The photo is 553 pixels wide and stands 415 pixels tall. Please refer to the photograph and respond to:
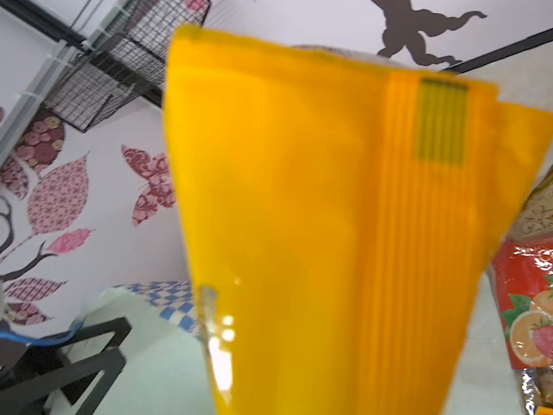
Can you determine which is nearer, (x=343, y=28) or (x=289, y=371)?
(x=289, y=371)

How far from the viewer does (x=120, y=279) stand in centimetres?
81.6

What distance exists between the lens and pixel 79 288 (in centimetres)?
76.9

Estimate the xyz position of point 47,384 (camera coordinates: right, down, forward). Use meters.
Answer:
(-0.159, 0.115, 0.295)

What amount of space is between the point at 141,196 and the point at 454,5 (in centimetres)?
74.6

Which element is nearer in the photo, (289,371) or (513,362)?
(289,371)

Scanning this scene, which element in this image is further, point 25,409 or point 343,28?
point 343,28

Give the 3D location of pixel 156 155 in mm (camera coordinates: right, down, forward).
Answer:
(-283, -126, 878)

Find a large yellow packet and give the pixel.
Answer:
[330, 233]

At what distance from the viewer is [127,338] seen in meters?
0.427

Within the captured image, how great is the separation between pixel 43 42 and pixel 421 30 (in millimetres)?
747

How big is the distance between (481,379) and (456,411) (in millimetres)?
42

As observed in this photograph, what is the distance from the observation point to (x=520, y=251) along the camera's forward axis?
1.027ft

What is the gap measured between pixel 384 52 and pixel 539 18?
25.2 centimetres

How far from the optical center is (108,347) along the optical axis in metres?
0.403

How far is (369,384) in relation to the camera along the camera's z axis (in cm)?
6.3

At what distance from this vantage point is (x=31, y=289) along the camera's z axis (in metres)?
0.722

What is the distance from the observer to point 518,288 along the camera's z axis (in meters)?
0.311
